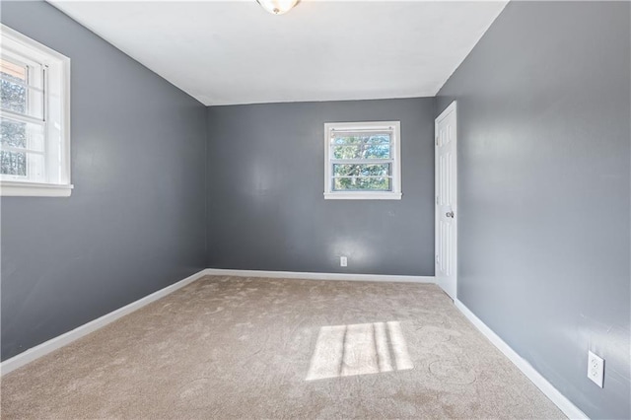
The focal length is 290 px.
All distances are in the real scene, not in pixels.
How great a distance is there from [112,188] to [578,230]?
3.23 m

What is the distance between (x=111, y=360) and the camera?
74.0 inches

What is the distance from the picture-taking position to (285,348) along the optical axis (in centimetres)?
204

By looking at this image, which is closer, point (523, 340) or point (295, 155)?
point (523, 340)

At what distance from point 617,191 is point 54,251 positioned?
3.16 metres

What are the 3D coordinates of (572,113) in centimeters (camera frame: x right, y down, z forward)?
(123, -46, 138)

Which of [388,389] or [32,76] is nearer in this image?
[388,389]

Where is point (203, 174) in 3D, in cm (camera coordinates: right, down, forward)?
(-158, -51, 405)

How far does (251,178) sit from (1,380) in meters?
2.93

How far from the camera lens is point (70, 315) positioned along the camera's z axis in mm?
2117

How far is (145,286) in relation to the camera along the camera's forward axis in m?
2.90

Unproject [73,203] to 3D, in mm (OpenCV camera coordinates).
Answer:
(-1814, -48, 2150)

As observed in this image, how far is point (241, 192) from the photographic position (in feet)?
13.4

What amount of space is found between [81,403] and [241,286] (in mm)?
2099

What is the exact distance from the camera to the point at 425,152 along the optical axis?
375 centimetres

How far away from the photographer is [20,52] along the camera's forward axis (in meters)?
1.85

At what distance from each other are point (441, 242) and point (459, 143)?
123 centimetres

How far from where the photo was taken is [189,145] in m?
3.71

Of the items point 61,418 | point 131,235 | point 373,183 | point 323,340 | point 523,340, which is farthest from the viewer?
point 373,183

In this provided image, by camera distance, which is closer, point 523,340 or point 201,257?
point 523,340

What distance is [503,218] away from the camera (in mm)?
2020

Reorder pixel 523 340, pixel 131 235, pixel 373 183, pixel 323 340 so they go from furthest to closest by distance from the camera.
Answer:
pixel 373 183
pixel 131 235
pixel 323 340
pixel 523 340

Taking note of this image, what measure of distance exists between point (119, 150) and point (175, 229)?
3.72 feet
